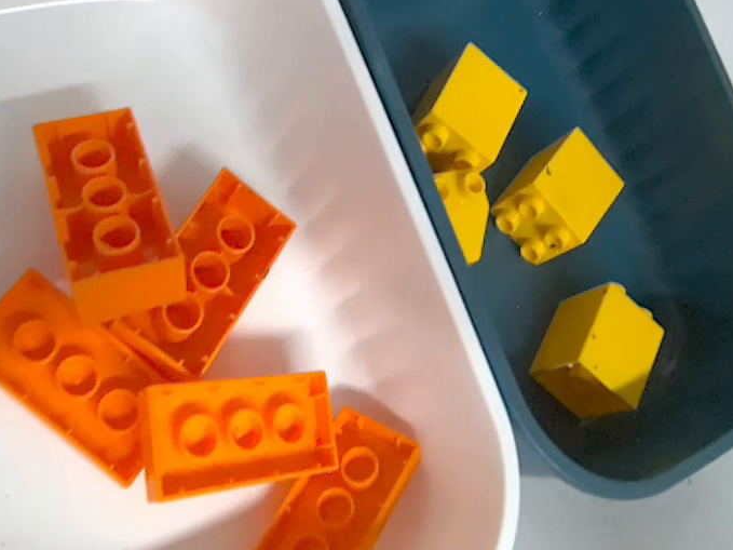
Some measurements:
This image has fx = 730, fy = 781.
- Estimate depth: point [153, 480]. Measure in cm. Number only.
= 21.0
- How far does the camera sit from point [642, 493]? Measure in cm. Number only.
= 23.8
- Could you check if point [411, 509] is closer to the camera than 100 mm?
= No.
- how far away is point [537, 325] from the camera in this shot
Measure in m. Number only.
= 0.317
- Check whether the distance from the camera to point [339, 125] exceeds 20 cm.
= Yes.
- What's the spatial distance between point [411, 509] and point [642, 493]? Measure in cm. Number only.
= 7.5
